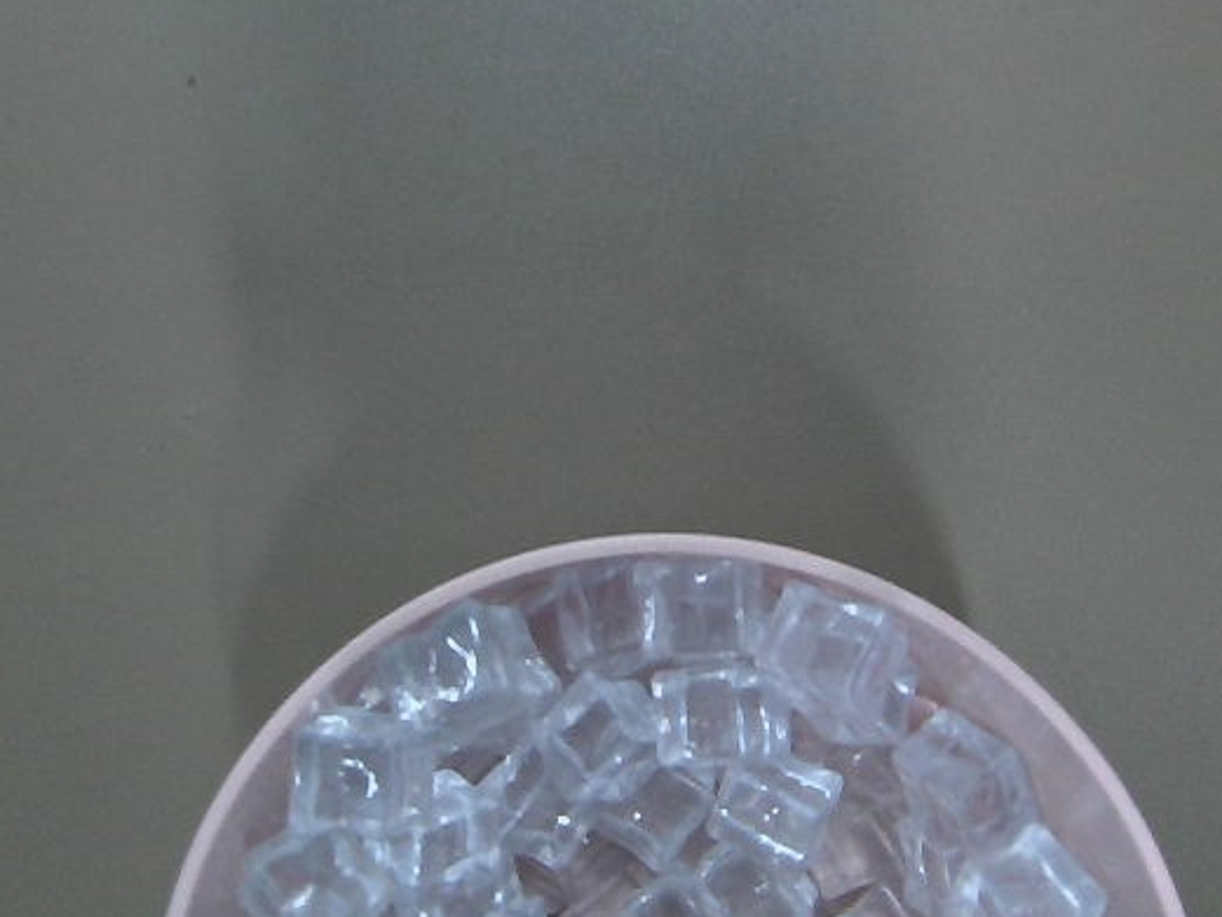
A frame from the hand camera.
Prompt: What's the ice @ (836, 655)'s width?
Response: The physical width of the ice @ (836, 655) comes out to 3 cm.

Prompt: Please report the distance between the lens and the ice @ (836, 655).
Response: The camera sees the ice @ (836, 655) at a depth of 23 cm.

